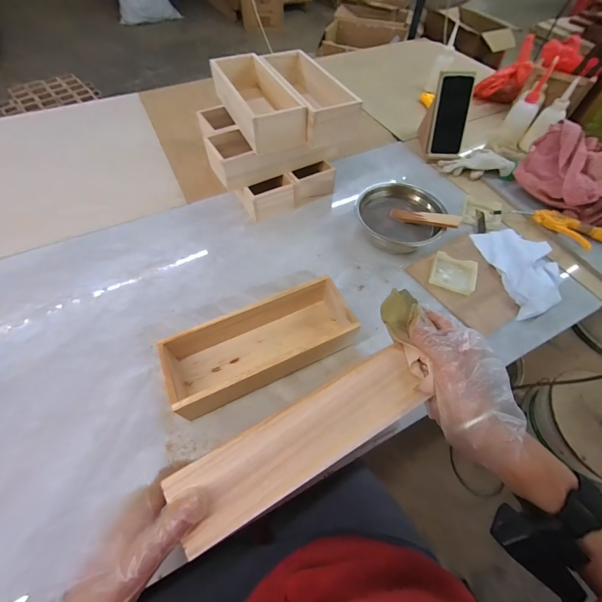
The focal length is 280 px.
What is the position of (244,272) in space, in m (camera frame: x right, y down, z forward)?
(-0.110, -0.055, 0.551)

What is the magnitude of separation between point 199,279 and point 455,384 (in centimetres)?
45.0

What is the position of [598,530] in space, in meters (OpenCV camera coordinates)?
(0.240, 0.186, 0.229)

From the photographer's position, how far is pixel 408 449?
1.09 metres

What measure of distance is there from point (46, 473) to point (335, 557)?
0.38m

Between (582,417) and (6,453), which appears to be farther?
(582,417)

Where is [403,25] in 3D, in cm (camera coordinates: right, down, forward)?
(68.0, -182.9, 188.2)

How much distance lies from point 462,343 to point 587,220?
584mm

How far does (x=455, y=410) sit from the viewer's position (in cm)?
25.2

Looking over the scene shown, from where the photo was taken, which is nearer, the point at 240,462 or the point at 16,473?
the point at 240,462

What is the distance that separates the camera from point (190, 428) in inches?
15.14

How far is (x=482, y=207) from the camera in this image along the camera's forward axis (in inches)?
24.56

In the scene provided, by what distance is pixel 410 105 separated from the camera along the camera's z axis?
3.611ft

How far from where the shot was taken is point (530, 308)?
484 mm

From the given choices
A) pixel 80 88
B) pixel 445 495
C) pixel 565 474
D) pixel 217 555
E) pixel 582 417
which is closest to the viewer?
pixel 565 474

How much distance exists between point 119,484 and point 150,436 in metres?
0.06

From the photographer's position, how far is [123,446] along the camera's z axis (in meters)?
0.38

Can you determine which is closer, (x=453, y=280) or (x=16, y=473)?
(x=16, y=473)

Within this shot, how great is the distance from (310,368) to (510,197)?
666mm

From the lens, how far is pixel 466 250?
22.68 inches

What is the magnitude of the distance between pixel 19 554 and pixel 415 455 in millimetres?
1106

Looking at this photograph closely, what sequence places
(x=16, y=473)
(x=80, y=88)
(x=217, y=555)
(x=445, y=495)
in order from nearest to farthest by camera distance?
(x=16, y=473) < (x=217, y=555) < (x=445, y=495) < (x=80, y=88)

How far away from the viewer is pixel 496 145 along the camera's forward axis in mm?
741
